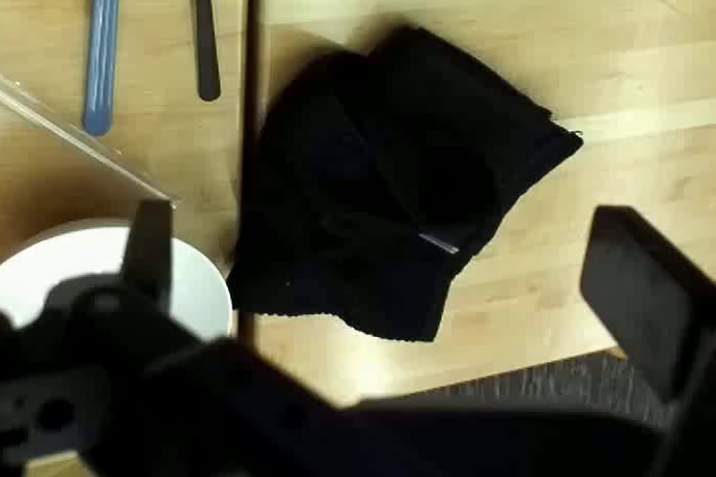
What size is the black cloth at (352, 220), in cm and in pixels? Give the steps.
True size ≈ 22.8 cm
Edge pixels: (281, 315), (475, 60)
Size in the image = √((475 − 281)² + (315 − 60)²) = 320 px
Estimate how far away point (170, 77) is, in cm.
48.8
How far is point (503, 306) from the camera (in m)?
0.701
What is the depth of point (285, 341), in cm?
64.8
